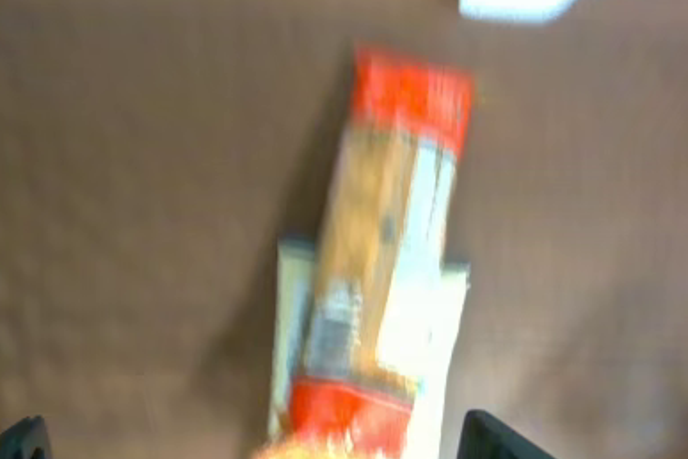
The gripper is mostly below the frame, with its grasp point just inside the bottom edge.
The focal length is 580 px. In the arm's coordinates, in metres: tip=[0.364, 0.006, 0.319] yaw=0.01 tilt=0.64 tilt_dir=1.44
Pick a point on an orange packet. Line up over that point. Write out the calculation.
Orange packet: pixel (381, 267)
Going straight down, the gripper lands at: (209, 369)
Error right in the picture ≈ 0.113 m
Error up in the picture ≈ 0.071 m
Picture right, in the arm's axes = (cos(yaw), sin(yaw)) = (cos(0.01), sin(0.01)) = (1.000, 0.010)
Picture up, in the arm's axes = (-sin(yaw), cos(yaw)) = (-0.010, 1.000)
Move = error right × picture right + error up × picture up = 0.113 × (1.000, 0.010) + 0.071 × (-0.010, 1.000) = (0.112, 0.072) m
Target = tip + move = (0.364, 0.006) + (0.112, 0.072) = (0.476, 0.078) m
Distance to move = √(0.112² + 0.072²) = 0.133 m
Lined up already (within 0.02 m)? 0.133 ≥ 0.02, so no
